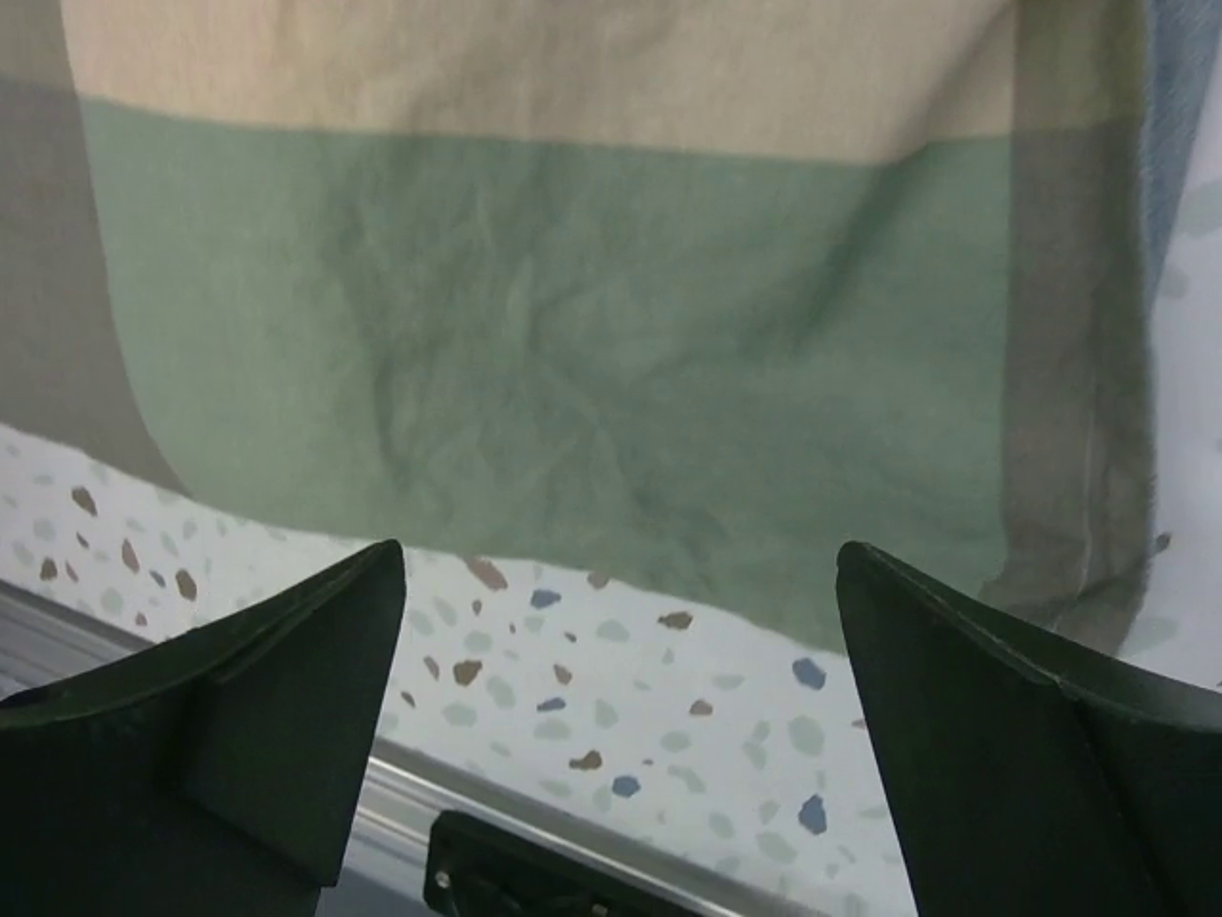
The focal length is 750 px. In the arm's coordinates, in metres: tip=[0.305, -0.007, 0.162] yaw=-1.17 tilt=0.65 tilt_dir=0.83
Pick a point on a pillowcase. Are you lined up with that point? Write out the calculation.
Pillowcase: at (575, 325)
Going straight down, the gripper lands at: (742, 410)
Gap right in the image: about -0.054 m
Gap up in the image: about 0.032 m
Image right, in the arm's axes = (cos(yaw), sin(yaw)) = (cos(-1.17), sin(-1.17)) = (0.390, -0.921)
Image up, in the arm's axes = (-sin(yaw), cos(yaw)) = (0.921, 0.390)
Move = gap right * image right + gap up * image up = -0.054 * (0.390, -0.921) + 0.032 * (0.921, 0.390) = (0.008, 0.062) m
New position = tip + move = (0.305, -0.007) + (0.008, 0.062) = (0.313, 0.055) m
Length of the move = sqrt(0.008^2 + 0.062^2) = 0.063 m
Lined up (within 0.02 m)? 0.063 >= 0.02, so no
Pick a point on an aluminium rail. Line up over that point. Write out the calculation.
Aluminium rail: at (443, 789)
Going straight down, the gripper lands at: (742, 410)
Gap right in the image: about -0.151 m
Gap up in the image: about -0.220 m
Image right, in the arm's axes = (cos(yaw), sin(yaw)) = (cos(-1.17), sin(-1.17)) = (0.390, -0.921)
Image up, in the arm's axes = (-sin(yaw), cos(yaw)) = (0.921, 0.390)
Move = gap right * image right + gap up * image up = -0.151 * (0.390, -0.921) + (-0.220) * (0.921, 0.390) = (-0.262, 0.053) m
New position = tip + move = (0.305, -0.007) + (-0.262, 0.053) = (0.043, 0.046) m
Length of the move = sqrt((-0.262)^2 + 0.053^2) = 0.267 m
Lined up before moving (within 0.02 m)? 0.267 >= 0.02, so no
